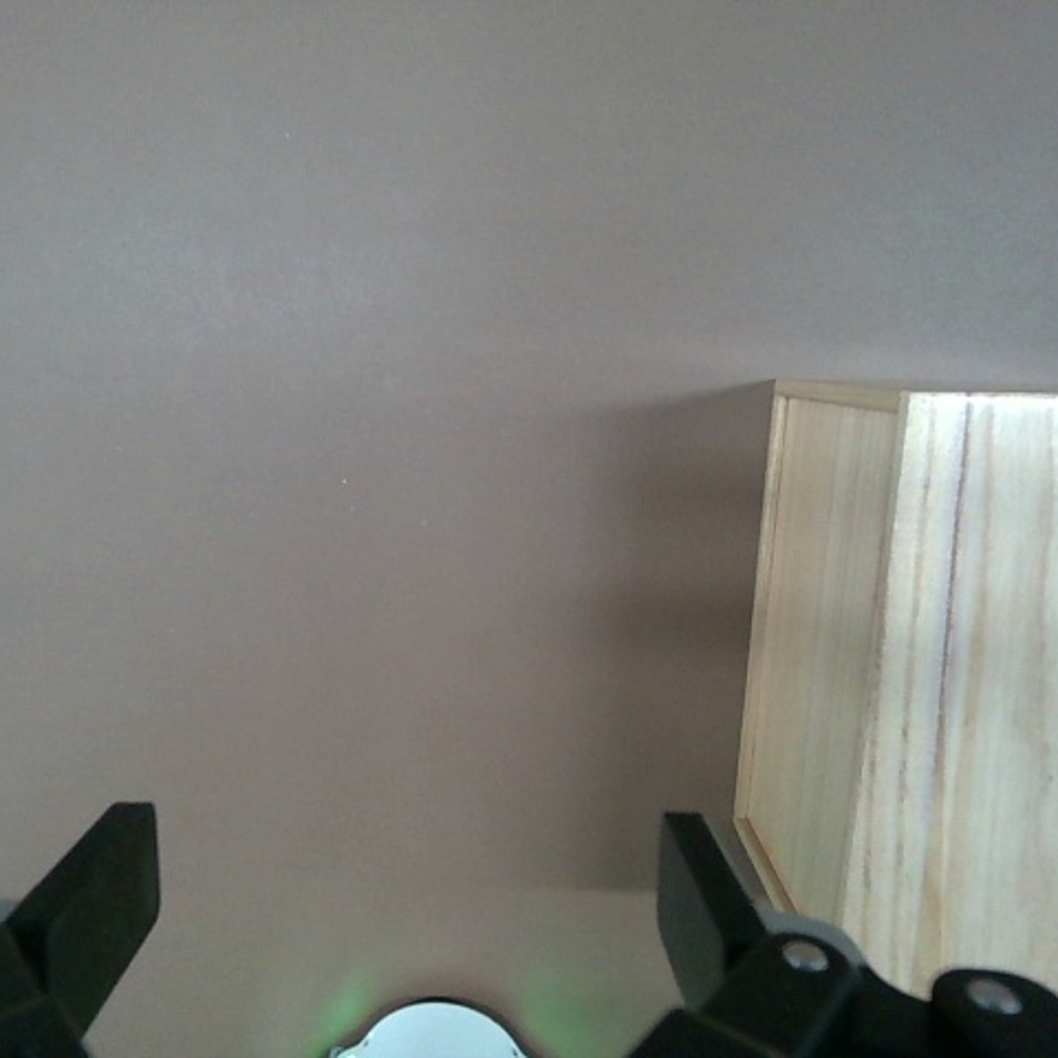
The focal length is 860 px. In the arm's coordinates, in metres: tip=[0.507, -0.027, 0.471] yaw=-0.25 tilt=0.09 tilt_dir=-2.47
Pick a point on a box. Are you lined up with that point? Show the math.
Box: at (955, 704)
Spot straight below the gripper: (486, 517)
Offset right in the image ≈ 0.242 m
Offset up in the image ≈ -0.070 m
Image right, in the arm's axes = (cos(yaw), sin(yaw)) = (cos(-0.25), sin(-0.25)) = (0.969, -0.247)
Image up, in the arm's axes = (-sin(yaw), cos(yaw)) = (0.247, 0.969)
Move = offset right × image right + offset up × image up = 0.242 × (0.969, -0.247) + (-0.070) × (0.247, 0.969) = (0.217, -0.128) m
New position = tip + move = (0.507, -0.027) + (0.217, -0.128) = (0.724, -0.155) m
Distance to move = √(0.217² + (-0.128)²) = 0.252 m
Lined up (within 0.02 m)? 0.252 ≥ 0.02, so no
